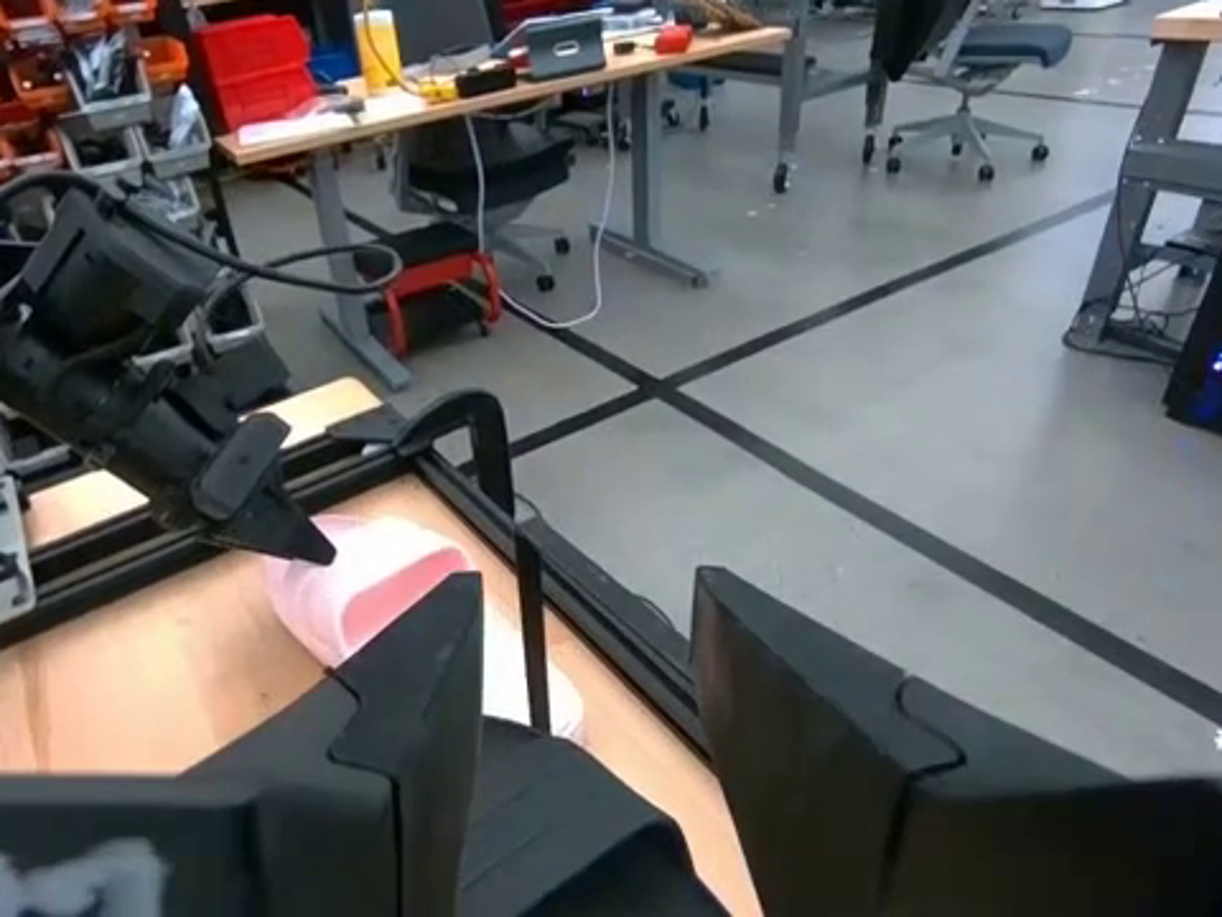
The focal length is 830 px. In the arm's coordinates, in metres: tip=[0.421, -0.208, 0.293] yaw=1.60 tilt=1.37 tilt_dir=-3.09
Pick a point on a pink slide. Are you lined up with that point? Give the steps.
Pink slide: pixel (339, 599)
Spot straight below the gripper: below the image
Gap right in the image ≈ -0.136 m
Gap up in the image ≈ 0.283 m
Image right, in the arm's axes = (cos(yaw), sin(yaw)) = (cos(1.60), sin(1.60)) = (-0.029, 1.000)
Image up, in the arm's axes = (-sin(yaw), cos(yaw)) = (-1.000, -0.029)
Move = gap right × image right + gap up × image up = -0.136 × (-0.029, 1.000) + 0.283 × (-1.000, -0.029) = (-0.279, -0.144) m
New position = tip + move = (0.421, -0.208) + (-0.279, -0.144) = (0.142, -0.352) m
Length of the move = √((-0.279)² + (-0.144)²) = 0.314 m
Lined up (within 0.02 m)? 0.314 ≥ 0.02, so no
